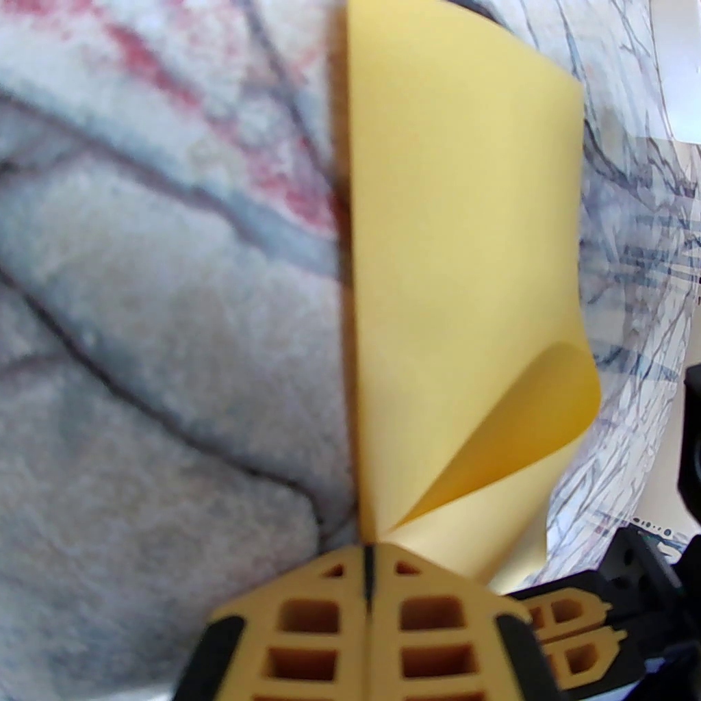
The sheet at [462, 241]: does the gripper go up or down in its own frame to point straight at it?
Up.
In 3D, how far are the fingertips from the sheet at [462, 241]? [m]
Roughly 0.069 m.
